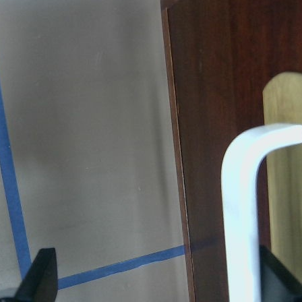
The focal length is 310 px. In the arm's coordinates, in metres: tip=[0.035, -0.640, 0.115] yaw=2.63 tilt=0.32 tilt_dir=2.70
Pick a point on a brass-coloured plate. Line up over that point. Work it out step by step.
Brass-coloured plate: pixel (296, 180)
Going straight down, the gripper lands at: (98, 196)
Offset right in the picture ≈ 0.060 m
Offset up in the picture ≈ 0.040 m
Picture right, in the arm's axes = (cos(yaw), sin(yaw)) = (cos(2.63), sin(2.63)) = (-0.872, 0.490)
Picture up, in the arm's axes = (-sin(yaw), cos(yaw)) = (-0.490, -0.872)
Move = offset right × picture right + offset up × picture up = 0.060 × (-0.872, 0.490) + 0.040 × (-0.490, -0.872) = (-0.072, -0.005) m
New position = tip + move = (0.035, -0.640) + (-0.072, -0.005) = (-0.037, -0.645) m
Length of the move = √((-0.072)² + (-0.005)²) = 0.072 m
Lined up before moving (within 0.02 m)? 0.072 ≥ 0.02, so no
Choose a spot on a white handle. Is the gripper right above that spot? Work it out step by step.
White handle: pixel (241, 208)
Going straight down, the gripper lands at: (98, 196)
Offset right in the picture ≈ 0.030 m
Offset up in the picture ≈ 0.031 m (as if seen from straight overhead; perspective puts the point's pixel below the landing spot)
Picture right, in the arm's axes = (cos(yaw), sin(yaw)) = (cos(2.63), sin(2.63)) = (-0.872, 0.490)
Picture up, in the arm's axes = (-sin(yaw), cos(yaw)) = (-0.490, -0.872)
Move = offset right × picture right + offset up × picture up = 0.030 × (-0.872, 0.490) + 0.031 × (-0.490, -0.872) = (-0.041, -0.012) m
New position = tip + move = (0.035, -0.640) + (-0.041, -0.012) = (-0.006, -0.652) m
Length of the move = √((-0.041)² + (-0.012)²) = 0.043 m
Lined up (within 0.02 m)? 0.043 ≥ 0.02, so no
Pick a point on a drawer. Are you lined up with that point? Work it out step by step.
Drawer: pixel (211, 112)
Going straight down, the gripper lands at: (98, 196)
Offset right in the picture ≈ 0.068 m
Offset up in the picture ≈ 0.070 m
Picture right, in the arm's axes = (cos(yaw), sin(yaw)) = (cos(2.63), sin(2.63)) = (-0.872, 0.490)
Picture up, in the arm's axes = (-sin(yaw), cos(yaw)) = (-0.490, -0.872)
Move = offset right × picture right + offset up × picture up = 0.068 × (-0.872, 0.490) + 0.070 × (-0.490, -0.872) = (-0.094, -0.028) m
New position = tip + move = (0.035, -0.640) + (-0.094, -0.028) = (-0.059, -0.668) m
Length of the move = √((-0.094)² + (-0.028)²) = 0.098 m
Lined up (within 0.02 m)? 0.098 ≥ 0.02, so no
